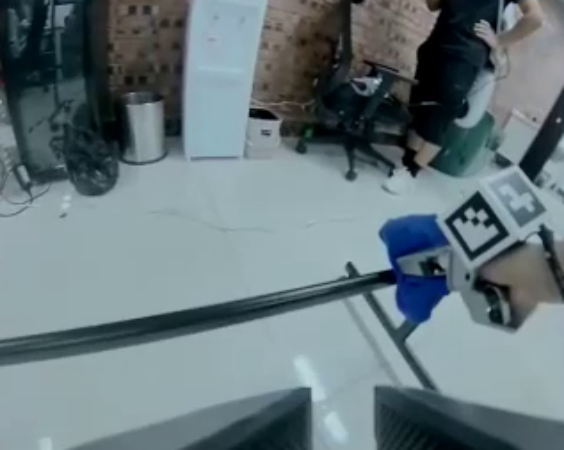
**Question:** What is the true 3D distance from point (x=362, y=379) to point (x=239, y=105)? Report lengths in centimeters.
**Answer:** Somewhere around 122 centimeters.

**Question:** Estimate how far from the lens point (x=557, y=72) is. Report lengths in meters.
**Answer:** It's about 2.47 meters away.

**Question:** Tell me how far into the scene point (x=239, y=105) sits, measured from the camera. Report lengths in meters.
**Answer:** 1.25 meters.

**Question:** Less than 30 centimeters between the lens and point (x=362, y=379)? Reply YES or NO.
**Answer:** NO.

